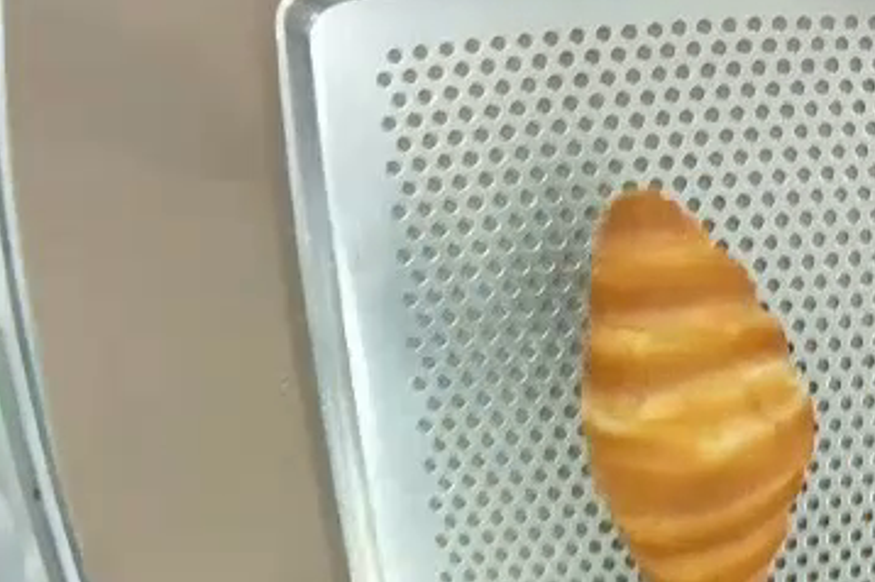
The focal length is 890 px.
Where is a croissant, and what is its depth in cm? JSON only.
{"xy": [695, 407], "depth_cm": 24.2}
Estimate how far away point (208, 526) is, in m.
0.30
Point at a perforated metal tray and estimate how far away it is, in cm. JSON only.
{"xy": [859, 106], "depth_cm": 26.8}
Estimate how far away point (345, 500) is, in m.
0.29
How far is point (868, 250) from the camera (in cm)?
27.6
